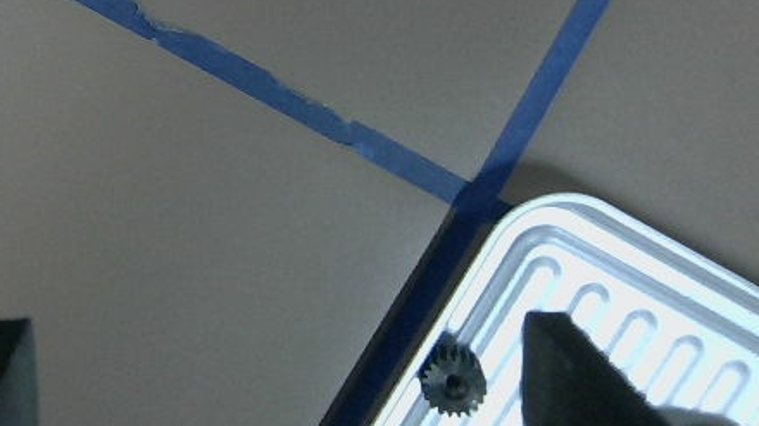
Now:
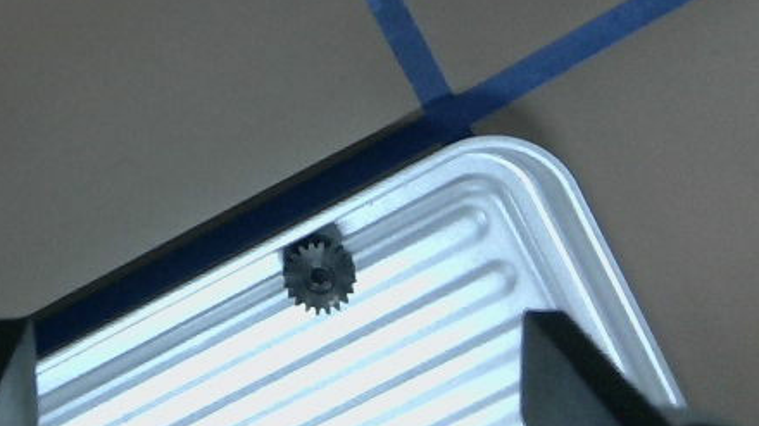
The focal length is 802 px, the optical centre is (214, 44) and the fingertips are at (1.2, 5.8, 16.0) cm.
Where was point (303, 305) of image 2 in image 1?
[454, 414]
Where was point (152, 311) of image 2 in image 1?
out of view
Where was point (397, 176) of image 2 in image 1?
[470, 269]
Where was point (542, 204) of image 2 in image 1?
[591, 222]
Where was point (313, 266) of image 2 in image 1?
[443, 377]
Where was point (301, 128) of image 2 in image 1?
[371, 275]
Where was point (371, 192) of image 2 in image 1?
[458, 291]
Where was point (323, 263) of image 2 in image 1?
[450, 373]
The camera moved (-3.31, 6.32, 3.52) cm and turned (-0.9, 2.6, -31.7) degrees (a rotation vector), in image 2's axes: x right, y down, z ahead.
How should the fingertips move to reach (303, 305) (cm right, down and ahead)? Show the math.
Same point in image 1: (454, 414)
Lens distortion: small
Corrected for the turn = (454, 414) rotated by (0.9, -2.6, 31.7) degrees = (193, 457)
Shift in y = 457 - 305 = 152 px
Pixels from centre = 457 - 44 = 413 px
Depth = (focal length · move down - pixels from centre · move ahead) / shift = (802 · 6.32 - 413 · 3.52) / 152 = (5068.64 - 1453.76) / 152 = 3614.88 / 152 = 23.8 cm
Right of the camera = (x - centre x) · depth / focal length = (303 - 214) · 23.8 / 802 = 2.6 cm
Down from the camera = (y - centre y) · depth / focal length = (305 - 44) · 23.8 / 802 = 7.7 cm
Offset = (right, down, depth) - fingertips = (2.6, 7.7, 23.8) - (1.2, 5.8, 16.0) = (1.4, 1.9, 7.8) cm
Between the fingers? no
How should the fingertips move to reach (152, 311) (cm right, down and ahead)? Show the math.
Same point in image 1: out of view, so can't triangulate
Depth ≈ 24.3 cm
Right of the camera = (x - centre x) · depth / focal length = (152 - 214) · 24.3 / 802 = -1.9 cm
Down from the camera = (y - centre y) · depth / focal length = (311 - 44) · 24.3 / 802 = 8.1 cm
Offset = (right, down, depth) - fingertips = (-1.9, 8.1, 24.3) - (1.2, 5.8, 16.0) = (-3.1, 2.3, 8.3) cm
Between the fingers? no
